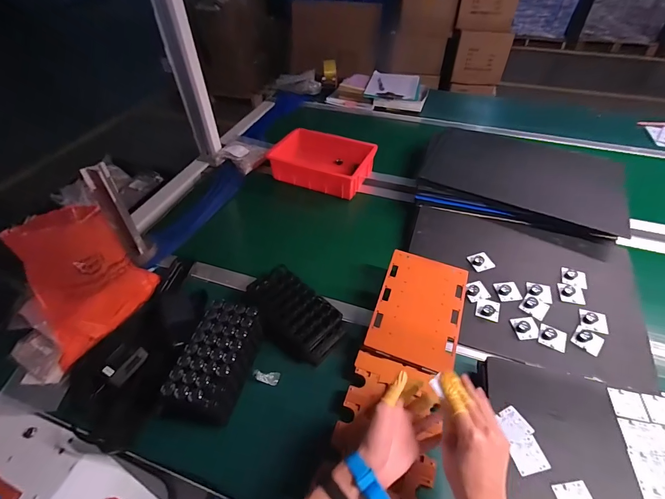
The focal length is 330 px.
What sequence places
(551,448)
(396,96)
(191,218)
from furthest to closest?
(396,96) → (191,218) → (551,448)

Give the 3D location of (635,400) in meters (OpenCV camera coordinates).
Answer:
(0.486, 0.241, 0.533)

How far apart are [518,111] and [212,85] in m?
2.117

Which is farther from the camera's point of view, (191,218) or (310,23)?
(310,23)

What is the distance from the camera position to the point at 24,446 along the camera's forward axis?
1.799 feet

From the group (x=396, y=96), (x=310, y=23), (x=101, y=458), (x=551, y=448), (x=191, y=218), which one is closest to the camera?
(x=551, y=448)

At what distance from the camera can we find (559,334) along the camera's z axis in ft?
2.129

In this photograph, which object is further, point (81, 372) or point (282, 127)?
point (282, 127)

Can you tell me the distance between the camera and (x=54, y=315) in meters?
0.610

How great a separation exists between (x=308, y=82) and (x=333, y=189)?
0.697 metres

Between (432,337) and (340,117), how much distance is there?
101.3 centimetres

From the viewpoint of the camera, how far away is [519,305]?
2.283ft

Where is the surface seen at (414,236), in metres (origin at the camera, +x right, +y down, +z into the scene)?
(0.203, -0.033, 0.825)

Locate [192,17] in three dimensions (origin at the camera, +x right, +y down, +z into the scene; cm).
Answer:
(-85.5, -142.2, 203.6)

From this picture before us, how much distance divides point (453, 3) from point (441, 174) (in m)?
1.678

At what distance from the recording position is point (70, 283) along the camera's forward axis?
61.1cm

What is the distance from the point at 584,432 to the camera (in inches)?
19.78

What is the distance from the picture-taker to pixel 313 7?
90.10 inches

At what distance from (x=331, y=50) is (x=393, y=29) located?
18.17 inches

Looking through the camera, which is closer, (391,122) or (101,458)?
(101,458)

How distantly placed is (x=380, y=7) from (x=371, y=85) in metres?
1.274

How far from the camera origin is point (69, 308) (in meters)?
0.621

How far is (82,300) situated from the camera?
625 mm
